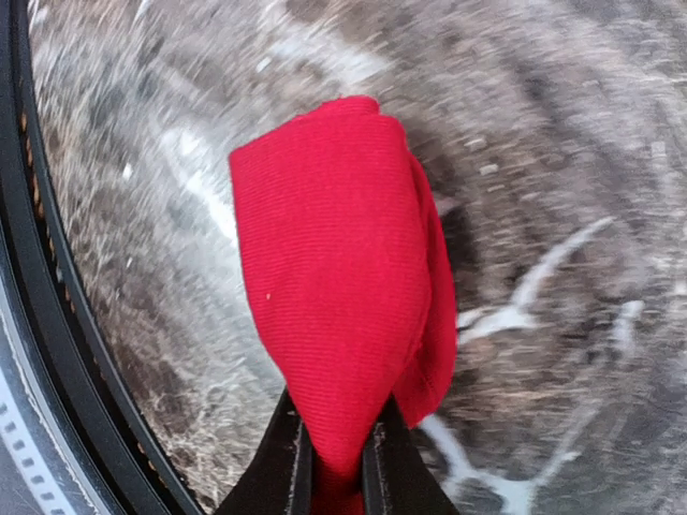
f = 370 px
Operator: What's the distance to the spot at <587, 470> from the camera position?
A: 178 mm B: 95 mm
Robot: B
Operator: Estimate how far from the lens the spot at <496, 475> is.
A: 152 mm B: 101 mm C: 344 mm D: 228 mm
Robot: B
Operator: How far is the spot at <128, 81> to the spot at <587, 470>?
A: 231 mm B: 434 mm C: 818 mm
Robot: A
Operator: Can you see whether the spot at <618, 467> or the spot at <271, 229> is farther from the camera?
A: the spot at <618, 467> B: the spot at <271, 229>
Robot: A
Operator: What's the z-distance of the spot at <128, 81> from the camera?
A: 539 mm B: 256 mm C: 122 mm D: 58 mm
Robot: C
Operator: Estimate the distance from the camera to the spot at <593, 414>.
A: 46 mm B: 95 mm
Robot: B
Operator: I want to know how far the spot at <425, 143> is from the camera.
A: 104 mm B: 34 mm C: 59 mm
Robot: A
